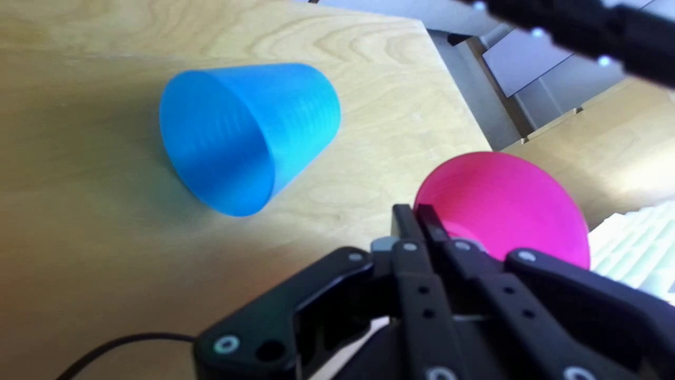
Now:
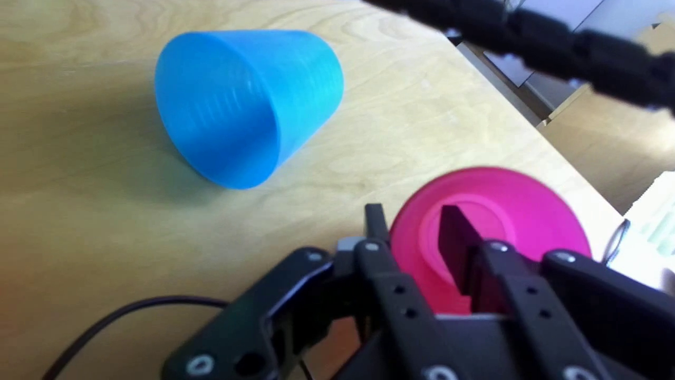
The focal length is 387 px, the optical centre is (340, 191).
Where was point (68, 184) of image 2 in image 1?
[61, 187]
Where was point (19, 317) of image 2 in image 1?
[2, 319]
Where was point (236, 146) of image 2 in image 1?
[228, 170]
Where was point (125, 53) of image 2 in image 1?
[132, 46]
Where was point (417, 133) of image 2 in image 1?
[398, 168]
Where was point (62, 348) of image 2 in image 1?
[39, 352]
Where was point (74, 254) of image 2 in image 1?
[60, 261]
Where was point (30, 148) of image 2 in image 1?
[27, 143]
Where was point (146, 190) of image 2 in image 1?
[136, 200]
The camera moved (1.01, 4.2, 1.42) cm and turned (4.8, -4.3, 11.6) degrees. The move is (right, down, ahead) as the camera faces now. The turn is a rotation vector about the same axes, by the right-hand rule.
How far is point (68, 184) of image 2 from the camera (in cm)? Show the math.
In image 1: (61, 187)
Lens distortion: small
With the camera's turn undone = (61, 187) rotated by (-4.8, 4.3, -11.6) degrees = (109, 270)
Parallax in y = 270 − 184 = 86 px
Pixels from centre = 270 − 191 = 79 px
Depth = (focal length × move down − pixels from centre × move ahead) ÷ parallax = (387 × 4.2 − 79 × 1.42) ÷ 86 = (1625.4 − 112.18) ÷ 86 = 1513.22 ÷ 86 = 17.6 cm
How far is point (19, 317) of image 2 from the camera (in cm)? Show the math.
In image 1: (2, 319)
Lens distortion: small
With the camera's turn undone = (2, 319) rotated by (-4.8, 4.3, -11.6) degrees = (73, 409)
Parallax in y = 409 − 317 = 92 px
Pixels from centre = 409 − 191 = 218 px
Depth = (focal length × move down − pixels from centre × move ahead) ÷ parallax = (387 × 4.2 − 218 × 1.42) ÷ 92 = (1625.4 − 309.56) ÷ 92 = 1315.84 ÷ 92 = 14.3 cm
